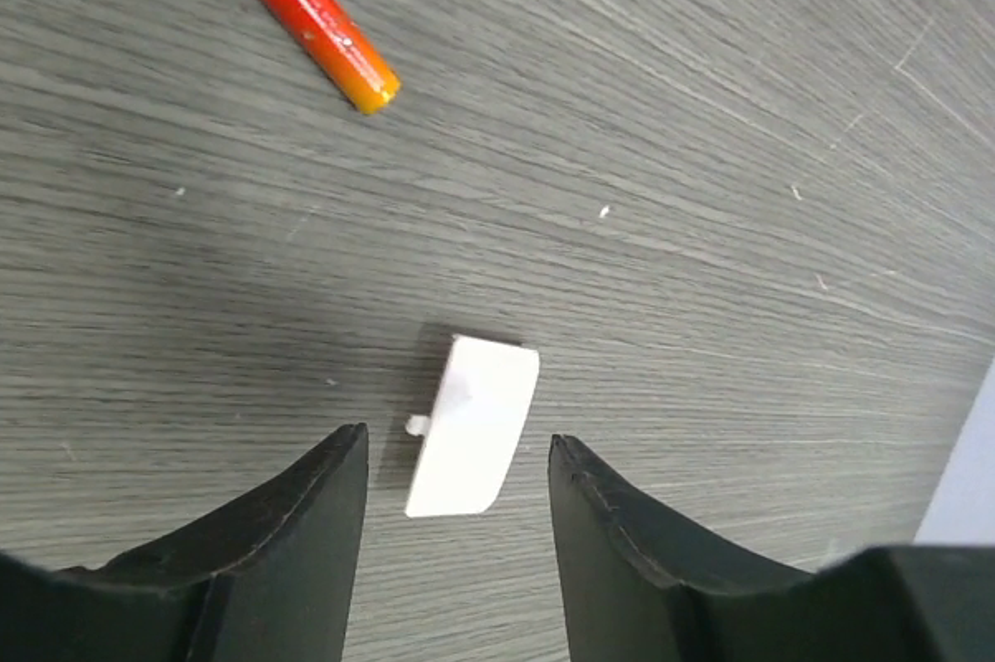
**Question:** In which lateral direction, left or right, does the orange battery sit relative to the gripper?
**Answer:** left

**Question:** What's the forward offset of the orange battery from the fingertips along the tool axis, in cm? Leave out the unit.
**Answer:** 4.2

